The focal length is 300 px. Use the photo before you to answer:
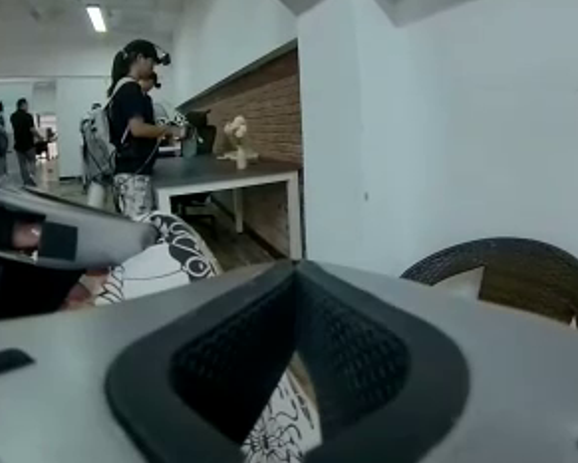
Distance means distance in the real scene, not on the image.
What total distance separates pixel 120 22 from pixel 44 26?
1.640 metres

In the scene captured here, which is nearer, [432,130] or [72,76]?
[432,130]

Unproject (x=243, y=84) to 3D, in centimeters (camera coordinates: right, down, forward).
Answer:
(-39.1, -118.4, 224.4)

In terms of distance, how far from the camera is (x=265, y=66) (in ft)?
6.060

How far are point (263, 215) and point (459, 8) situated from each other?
194.8cm

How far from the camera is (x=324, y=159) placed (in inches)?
44.30

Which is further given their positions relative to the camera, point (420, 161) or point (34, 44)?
point (34, 44)

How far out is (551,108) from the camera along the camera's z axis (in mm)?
529

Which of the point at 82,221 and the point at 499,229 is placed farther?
the point at 499,229

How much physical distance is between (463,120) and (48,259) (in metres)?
0.930

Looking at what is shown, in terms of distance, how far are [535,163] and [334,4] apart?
816 millimetres

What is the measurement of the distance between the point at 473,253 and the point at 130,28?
6.218 meters

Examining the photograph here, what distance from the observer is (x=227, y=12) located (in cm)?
196.2

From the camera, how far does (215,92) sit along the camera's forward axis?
115.52 inches

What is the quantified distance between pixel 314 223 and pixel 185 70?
12.307ft

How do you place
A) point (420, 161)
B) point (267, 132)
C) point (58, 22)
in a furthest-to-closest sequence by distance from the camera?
point (58, 22), point (267, 132), point (420, 161)

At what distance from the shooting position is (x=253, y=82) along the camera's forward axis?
2067 millimetres

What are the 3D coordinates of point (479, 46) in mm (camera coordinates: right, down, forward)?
(532, -459, 619)

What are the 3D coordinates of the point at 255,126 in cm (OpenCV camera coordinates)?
(-26.7, -79.3, 220.4)

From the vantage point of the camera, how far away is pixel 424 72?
31.70 inches

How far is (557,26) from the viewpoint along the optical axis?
43.3 cm

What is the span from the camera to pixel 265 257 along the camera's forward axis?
7.659 feet

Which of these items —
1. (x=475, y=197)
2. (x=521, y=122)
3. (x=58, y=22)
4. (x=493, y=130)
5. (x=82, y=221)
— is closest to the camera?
(x=82, y=221)
